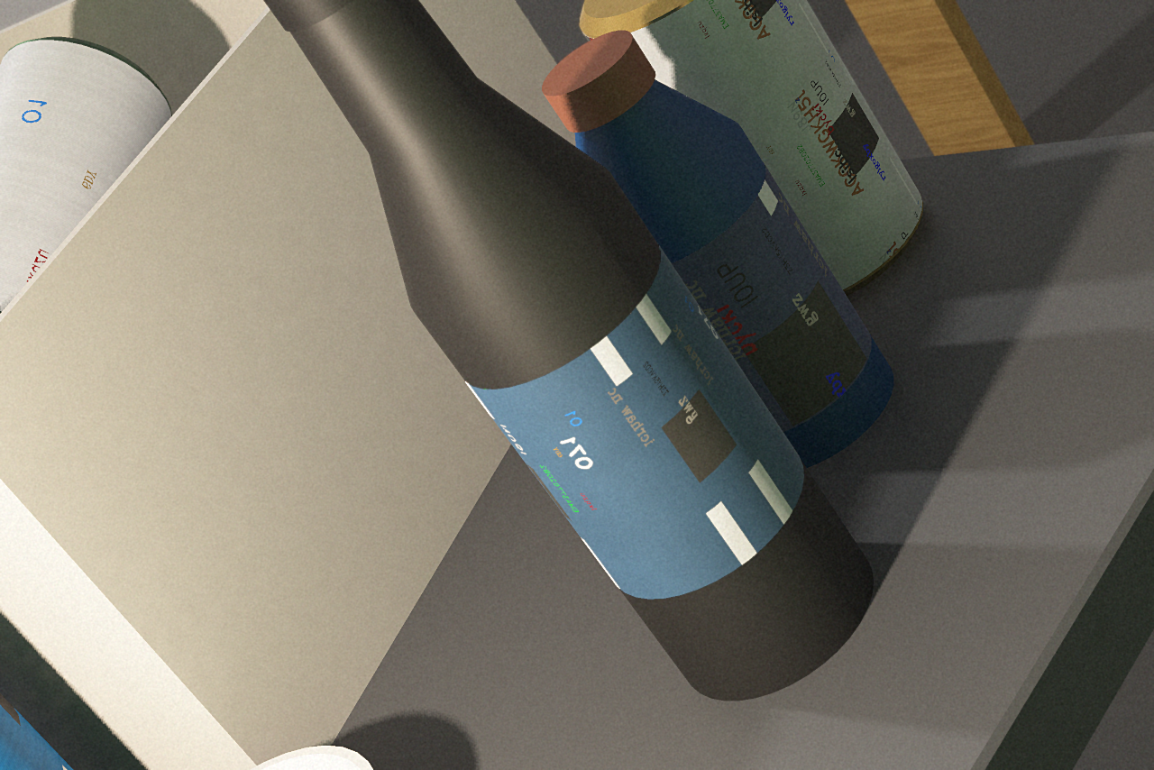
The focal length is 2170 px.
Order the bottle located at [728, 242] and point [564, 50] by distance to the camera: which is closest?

The bottle located at [728, 242].

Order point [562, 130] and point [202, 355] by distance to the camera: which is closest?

Point [202, 355].

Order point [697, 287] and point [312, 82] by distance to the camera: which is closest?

Point [697, 287].

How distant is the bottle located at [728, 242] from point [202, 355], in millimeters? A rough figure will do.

168 millimetres.

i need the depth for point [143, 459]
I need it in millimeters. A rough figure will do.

641 millimetres.

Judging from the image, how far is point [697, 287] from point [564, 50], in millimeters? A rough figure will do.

3269 millimetres.

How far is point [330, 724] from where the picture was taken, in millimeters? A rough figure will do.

680 millimetres.

